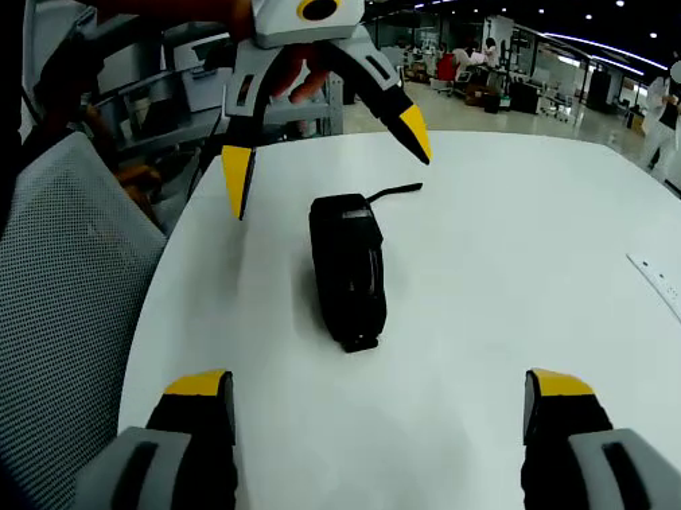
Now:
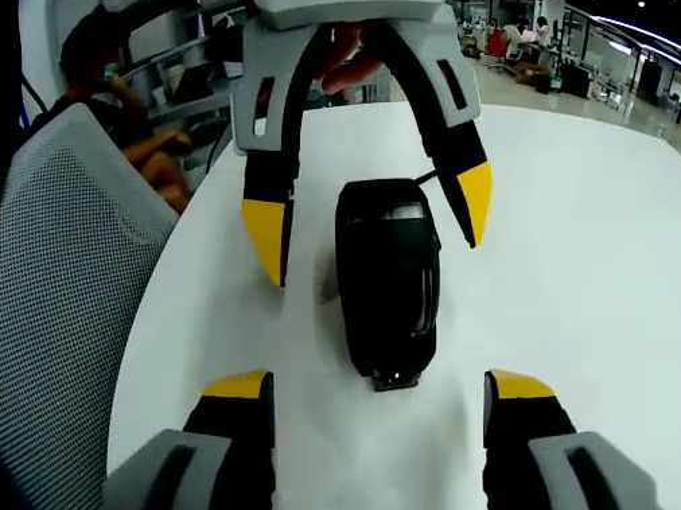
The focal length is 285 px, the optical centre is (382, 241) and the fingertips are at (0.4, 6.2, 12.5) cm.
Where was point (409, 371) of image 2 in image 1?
[370, 330]
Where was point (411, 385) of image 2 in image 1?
[373, 345]
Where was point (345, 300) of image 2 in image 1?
[319, 283]
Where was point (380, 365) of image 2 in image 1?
[348, 328]
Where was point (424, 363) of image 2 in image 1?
[381, 326]
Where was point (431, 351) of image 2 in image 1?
[383, 314]
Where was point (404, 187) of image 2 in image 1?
[355, 198]
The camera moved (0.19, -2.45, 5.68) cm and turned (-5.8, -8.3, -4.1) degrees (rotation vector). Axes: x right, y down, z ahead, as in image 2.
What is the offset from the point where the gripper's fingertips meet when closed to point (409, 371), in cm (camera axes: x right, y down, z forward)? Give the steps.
In image 1: (370, 330)
Lens distortion: too large to triangulate
Depth by eye: about 13.2 cm
Right of the camera: about 1.4 cm
Down from the camera: about 6.5 cm
Offset = (right, down, depth) - fingertips = (1.4, 6.5, 13.2) - (0.4, 6.2, 12.5) = (1.0, 0.3, 0.7) cm
If I closed now, would that point be between the fingertips? maybe
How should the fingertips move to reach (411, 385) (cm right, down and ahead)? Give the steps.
In image 1: (373, 345)
Lens distortion: too large to triangulate
Depth by eye: about 14.0 cm
Right of the camera: about 1.6 cm
Down from the camera: about 7.8 cm
Offset = (right, down, depth) - fingertips = (1.6, 7.8, 14.0) - (0.4, 6.2, 12.5) = (1.2, 1.6, 1.5) cm
If I closed now, would that point be between the fingertips? maybe
